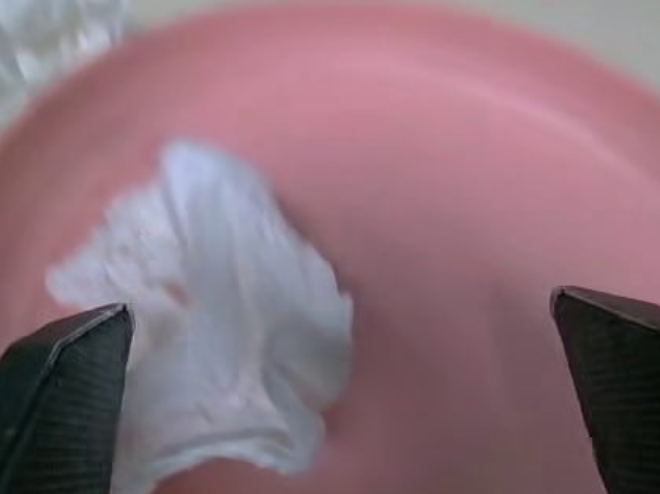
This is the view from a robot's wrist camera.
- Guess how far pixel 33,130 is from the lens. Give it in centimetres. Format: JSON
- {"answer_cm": 14.9}
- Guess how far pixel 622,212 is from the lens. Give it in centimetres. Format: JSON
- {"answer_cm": 18.3}
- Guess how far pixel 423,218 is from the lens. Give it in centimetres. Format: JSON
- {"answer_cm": 16.9}
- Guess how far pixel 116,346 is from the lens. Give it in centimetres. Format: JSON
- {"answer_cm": 9.0}
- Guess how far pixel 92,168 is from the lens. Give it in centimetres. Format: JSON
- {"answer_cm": 15.5}
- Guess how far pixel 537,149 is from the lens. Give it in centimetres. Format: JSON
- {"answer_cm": 19.2}
